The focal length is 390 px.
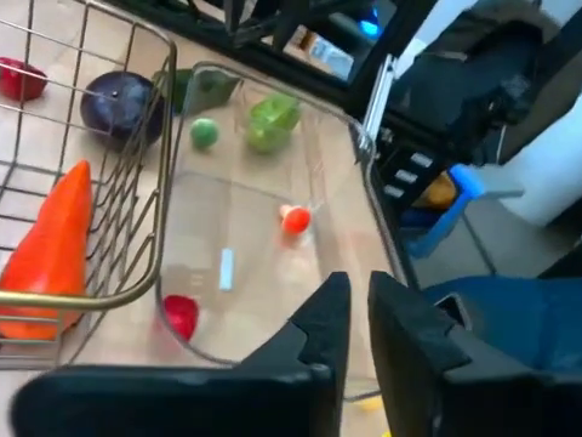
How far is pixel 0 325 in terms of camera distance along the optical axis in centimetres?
20.4

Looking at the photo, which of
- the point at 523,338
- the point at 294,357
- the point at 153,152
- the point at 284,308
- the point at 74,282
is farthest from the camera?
the point at 523,338

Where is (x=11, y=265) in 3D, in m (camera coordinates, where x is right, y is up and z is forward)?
(-0.149, -0.025, 0.216)

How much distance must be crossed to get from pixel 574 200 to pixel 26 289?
12.099 feet

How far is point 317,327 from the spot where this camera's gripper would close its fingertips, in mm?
39

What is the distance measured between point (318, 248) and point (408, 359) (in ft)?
1.106

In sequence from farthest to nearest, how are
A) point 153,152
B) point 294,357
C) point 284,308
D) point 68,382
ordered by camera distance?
point 153,152 > point 284,308 > point 294,357 > point 68,382

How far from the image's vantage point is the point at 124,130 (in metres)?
0.335

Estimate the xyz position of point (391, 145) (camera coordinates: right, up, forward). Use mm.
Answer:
(186, 136, 720)

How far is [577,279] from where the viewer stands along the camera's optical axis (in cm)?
65.5

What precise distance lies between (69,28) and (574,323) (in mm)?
797

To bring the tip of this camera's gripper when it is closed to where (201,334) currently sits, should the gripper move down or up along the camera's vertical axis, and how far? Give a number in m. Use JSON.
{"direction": "down", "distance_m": 0.060}

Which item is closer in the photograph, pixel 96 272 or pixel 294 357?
pixel 294 357

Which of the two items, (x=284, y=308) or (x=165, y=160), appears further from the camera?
(x=284, y=308)

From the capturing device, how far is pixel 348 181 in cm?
51.6

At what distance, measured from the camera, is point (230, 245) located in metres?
0.345

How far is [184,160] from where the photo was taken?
1.295ft

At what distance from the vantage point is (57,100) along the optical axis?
0.371m

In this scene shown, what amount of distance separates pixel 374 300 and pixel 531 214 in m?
3.662

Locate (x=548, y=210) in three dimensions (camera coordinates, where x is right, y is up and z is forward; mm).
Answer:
(2124, 65, 3099)

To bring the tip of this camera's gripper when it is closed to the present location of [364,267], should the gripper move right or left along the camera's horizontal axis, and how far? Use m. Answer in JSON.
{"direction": "right", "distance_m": 0.061}

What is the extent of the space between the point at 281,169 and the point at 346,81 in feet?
0.964

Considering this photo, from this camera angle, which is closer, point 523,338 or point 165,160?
point 165,160

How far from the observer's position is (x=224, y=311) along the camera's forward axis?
0.297 m

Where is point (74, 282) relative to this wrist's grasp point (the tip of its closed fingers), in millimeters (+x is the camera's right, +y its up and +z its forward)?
(-136, -15, 113)

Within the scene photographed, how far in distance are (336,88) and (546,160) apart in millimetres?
2919

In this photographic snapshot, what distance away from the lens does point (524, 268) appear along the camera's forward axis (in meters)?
2.662
